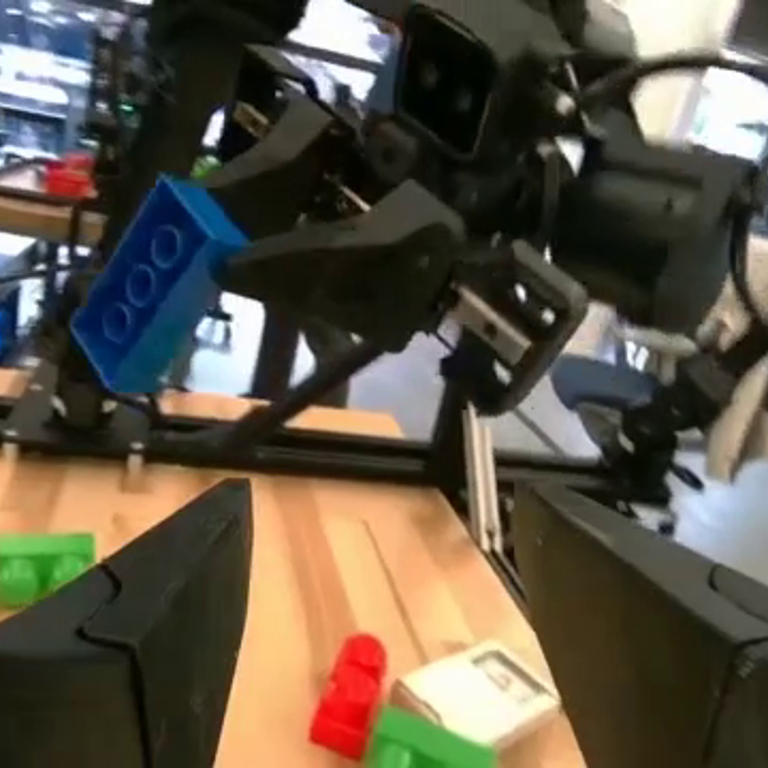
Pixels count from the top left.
<question>find the forward offset of the small white box located at (476, 692) from the fingertips along the gripper's axis
Use centimeters.</question>
<answer>23.4cm</answer>
<question>Fingertips: closer than 70cm to the green brick located at (404, 732)? Return a boolean.</question>
<answer>true</answer>
<question>How far left/right must the TCP travel to sit in line with the small white box located at (476, 692)? Use centimeters.</question>
<answer>right: 7.8cm</answer>
